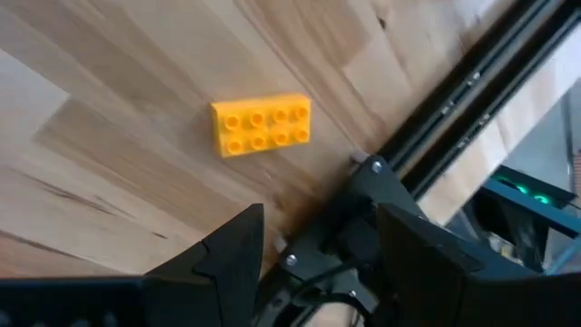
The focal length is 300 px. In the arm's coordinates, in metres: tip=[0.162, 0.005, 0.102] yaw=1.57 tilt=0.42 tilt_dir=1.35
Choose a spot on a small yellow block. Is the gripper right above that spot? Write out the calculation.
Small yellow block: at (260, 123)
Where the gripper would land: (251, 131)
Gap right in the picture ≈ 0.006 m
Gap up in the picture ≈ 0.005 m
Picture right, in the arm's axes = (cos(yaw), sin(yaw)) = (cos(1.57), sin(1.57)) = (0.001, 1.000)
Picture up, in the arm's axes = (-sin(yaw), cos(yaw)) = (-1.000, 0.001)
Move = gap right × picture right + gap up × picture up = 0.006 × (0.001, 1.000) + 0.005 × (-1.000, 0.001) = (-0.005, 0.006) m
Goal = tip + move = (0.162, 0.005) + (-0.005, 0.006) = (0.157, 0.011) m
Distance to move = √((-0.005)² + 0.006²) = 0.008 m
Lined up (within 0.02 m)? 0.008 < 0.02, so yes
